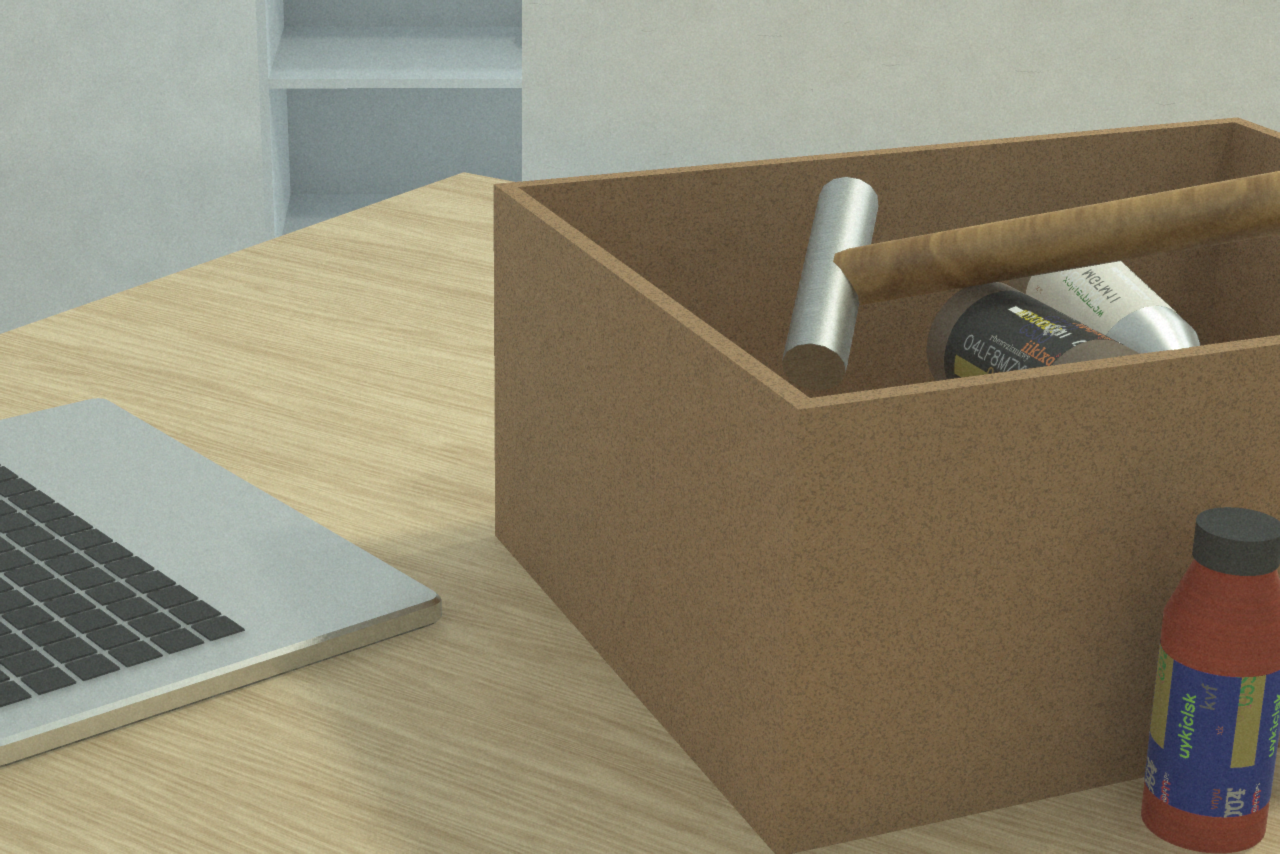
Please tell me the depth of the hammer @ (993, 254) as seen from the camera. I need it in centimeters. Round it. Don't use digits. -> Ninety-four centimetres.
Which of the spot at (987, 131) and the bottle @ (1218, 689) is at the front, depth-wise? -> The bottle @ (1218, 689).
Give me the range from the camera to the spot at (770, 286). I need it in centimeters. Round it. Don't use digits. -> One hundred six centimetres.
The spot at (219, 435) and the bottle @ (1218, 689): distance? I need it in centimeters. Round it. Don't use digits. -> Fifty-eight centimetres.
